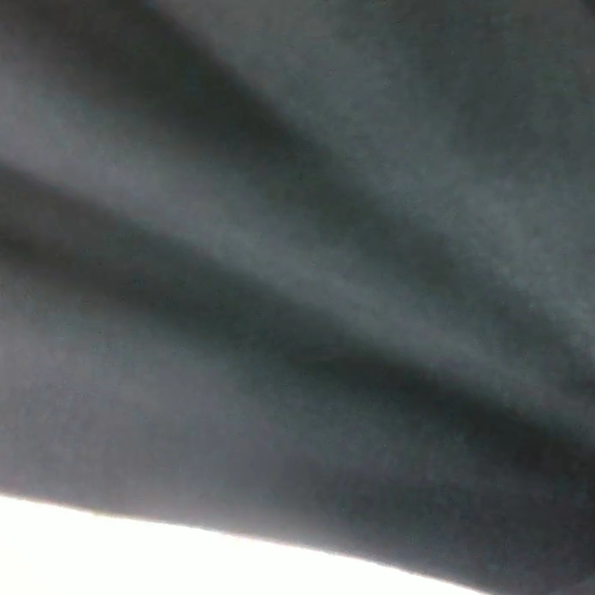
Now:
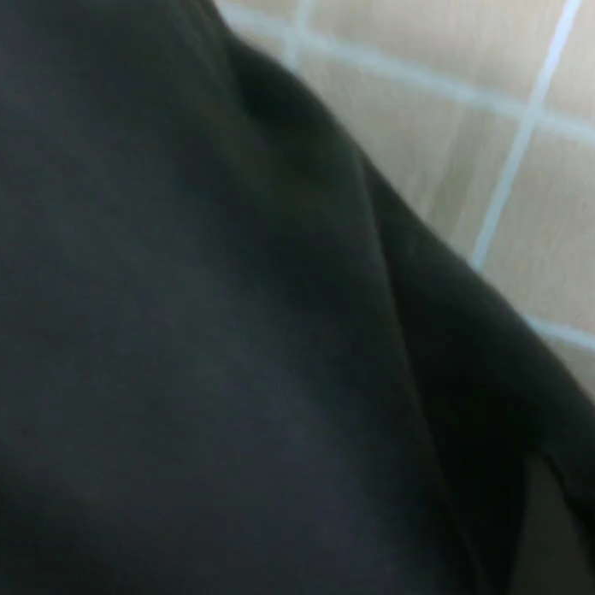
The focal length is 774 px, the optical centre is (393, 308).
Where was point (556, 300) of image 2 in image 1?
out of view
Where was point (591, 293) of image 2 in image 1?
out of view
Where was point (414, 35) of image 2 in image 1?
out of view
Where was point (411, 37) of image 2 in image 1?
out of view
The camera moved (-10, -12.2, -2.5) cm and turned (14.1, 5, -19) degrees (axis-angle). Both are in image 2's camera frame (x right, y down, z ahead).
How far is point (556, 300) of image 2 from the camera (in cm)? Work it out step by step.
Same point in image 1: out of view, so can't triangulate
Depth: about 14.8 cm
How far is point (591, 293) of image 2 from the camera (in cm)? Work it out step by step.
Same point in image 1: out of view, so can't triangulate
Depth: about 14.8 cm
